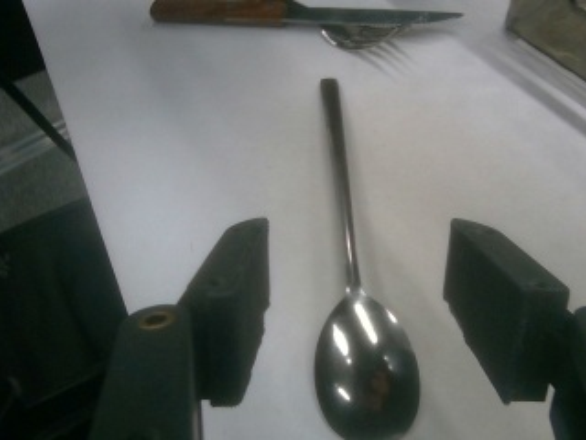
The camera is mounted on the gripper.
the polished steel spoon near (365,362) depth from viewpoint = 14.0 cm
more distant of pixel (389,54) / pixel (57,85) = pixel (57,85)
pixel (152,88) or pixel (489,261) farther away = pixel (152,88)
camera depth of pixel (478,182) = 17.6 cm
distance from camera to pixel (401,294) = 15.9 cm
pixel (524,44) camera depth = 21.0 cm
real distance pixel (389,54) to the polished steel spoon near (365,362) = 17.3 cm
